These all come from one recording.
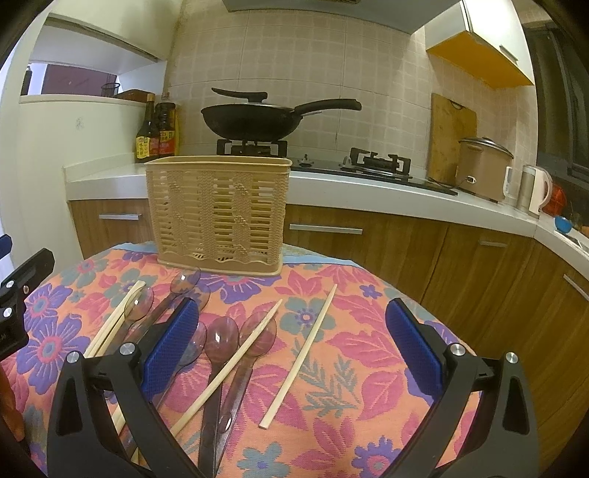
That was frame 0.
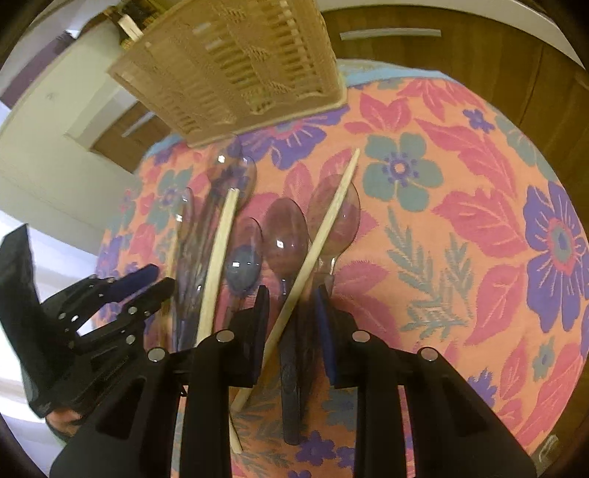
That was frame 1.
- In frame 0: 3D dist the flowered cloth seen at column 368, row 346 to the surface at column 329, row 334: 1.7 inches
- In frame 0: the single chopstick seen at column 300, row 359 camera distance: 7.3 inches
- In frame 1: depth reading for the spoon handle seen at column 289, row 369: 5.0 inches
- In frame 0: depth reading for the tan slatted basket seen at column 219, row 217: 10.3 inches
